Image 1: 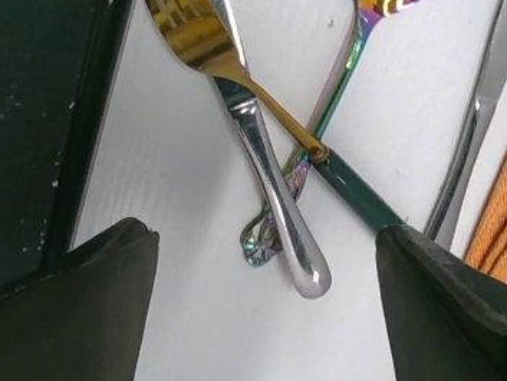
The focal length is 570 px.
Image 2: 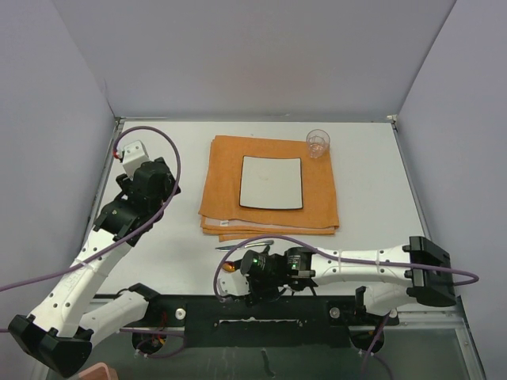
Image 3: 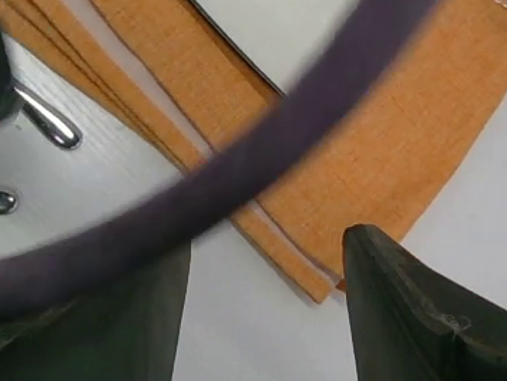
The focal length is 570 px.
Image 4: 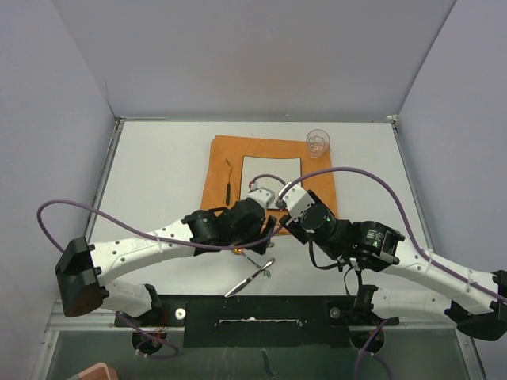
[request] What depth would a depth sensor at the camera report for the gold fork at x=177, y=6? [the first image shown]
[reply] 18.3 centimetres
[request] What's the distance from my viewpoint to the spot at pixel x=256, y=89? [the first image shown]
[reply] 20.5 centimetres
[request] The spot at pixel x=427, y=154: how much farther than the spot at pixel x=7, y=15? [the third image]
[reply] 9.5 centimetres
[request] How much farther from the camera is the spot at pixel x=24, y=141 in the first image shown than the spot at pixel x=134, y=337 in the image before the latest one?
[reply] 9.8 centimetres
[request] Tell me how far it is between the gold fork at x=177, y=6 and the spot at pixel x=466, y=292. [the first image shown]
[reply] 13.4 centimetres
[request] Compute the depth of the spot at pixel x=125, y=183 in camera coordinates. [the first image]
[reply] 21.2 centimetres
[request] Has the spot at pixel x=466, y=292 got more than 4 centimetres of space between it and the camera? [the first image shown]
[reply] yes
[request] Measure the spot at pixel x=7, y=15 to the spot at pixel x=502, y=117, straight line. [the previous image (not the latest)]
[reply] 40.2 centimetres
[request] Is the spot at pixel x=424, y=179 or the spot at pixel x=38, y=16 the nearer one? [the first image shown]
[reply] the spot at pixel x=38, y=16
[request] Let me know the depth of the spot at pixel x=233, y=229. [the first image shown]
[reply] 23.6 centimetres
